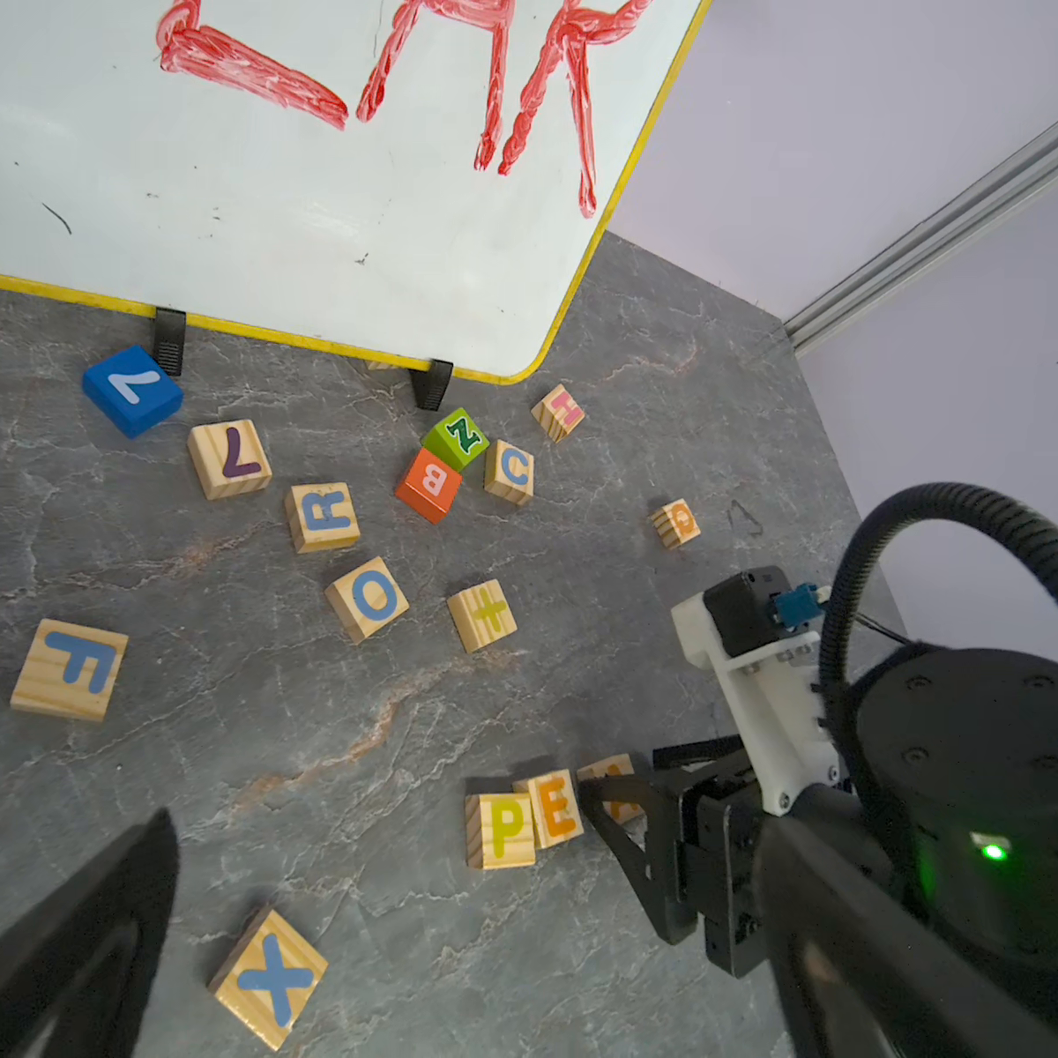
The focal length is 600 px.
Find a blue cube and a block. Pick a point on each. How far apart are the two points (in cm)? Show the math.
Blue cube: pixel (126, 383), depth ≈ 27.3 cm
Block: pixel (73, 663), depth ≈ 22.3 cm
Offset across the image ≈ 10.9 cm
Depth offset = 27.3 − 22.3 = 5.0 cm
Total distance = √(offset across the image² + depth offset²) = √(10.9² + 5.0²) = 12.0 cm
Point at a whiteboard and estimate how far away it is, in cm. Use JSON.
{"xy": [67, 167], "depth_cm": 24.4}
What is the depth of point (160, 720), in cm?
24.4
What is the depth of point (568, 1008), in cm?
28.8
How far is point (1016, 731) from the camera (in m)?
0.149
